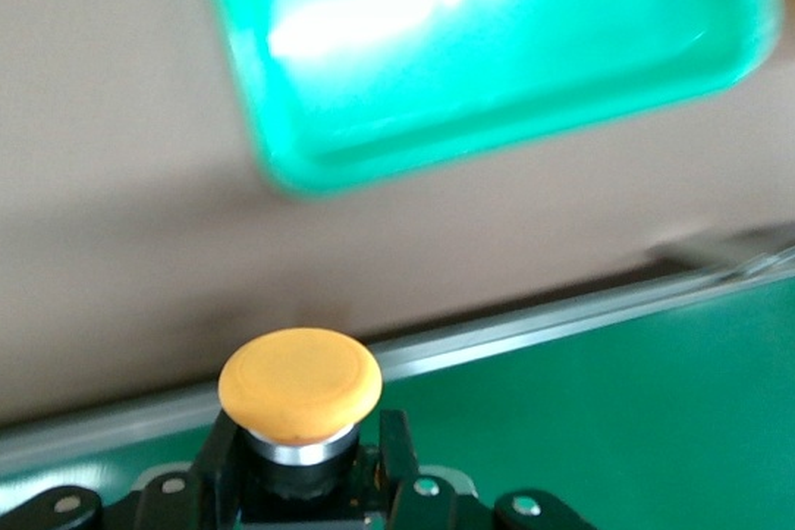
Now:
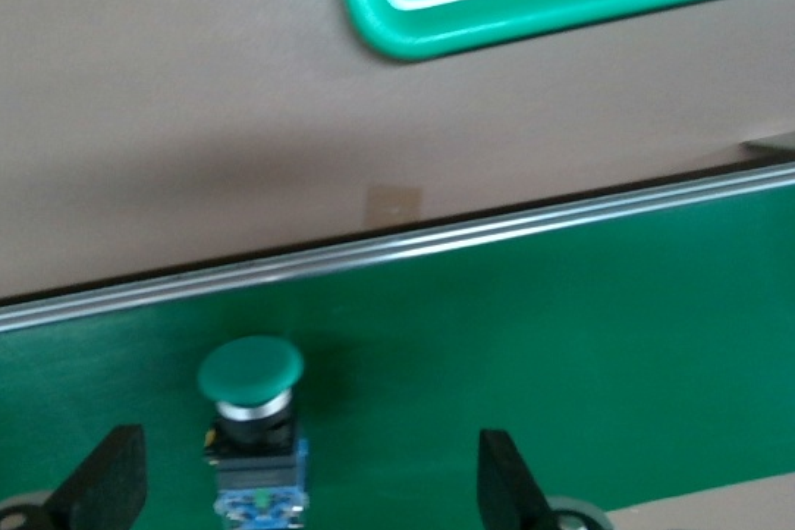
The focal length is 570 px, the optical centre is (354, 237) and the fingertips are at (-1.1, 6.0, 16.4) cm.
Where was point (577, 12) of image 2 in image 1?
[480, 139]
